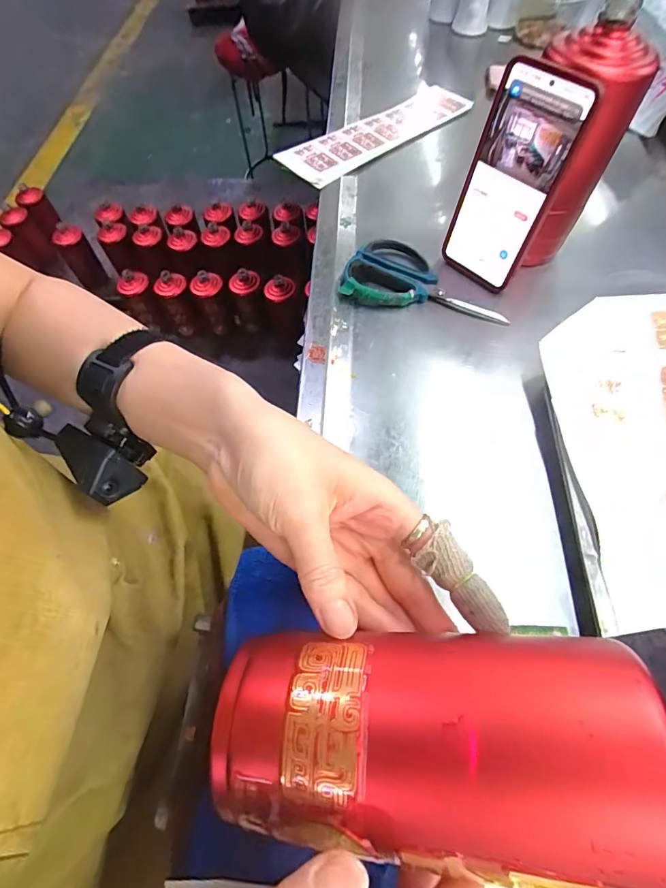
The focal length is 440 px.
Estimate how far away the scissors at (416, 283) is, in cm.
44.1
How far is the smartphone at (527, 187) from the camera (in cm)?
39.5
